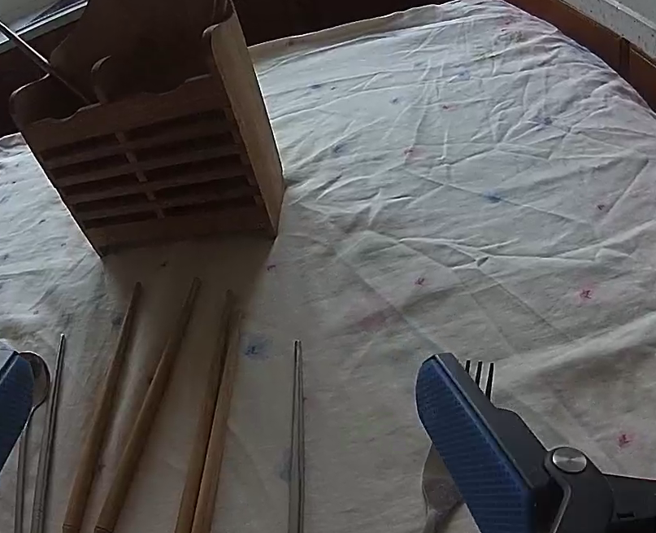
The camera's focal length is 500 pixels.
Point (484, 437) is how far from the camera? 8.8 cm
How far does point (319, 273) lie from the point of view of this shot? 29.6 cm
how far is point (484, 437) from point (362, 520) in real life 12.4 cm
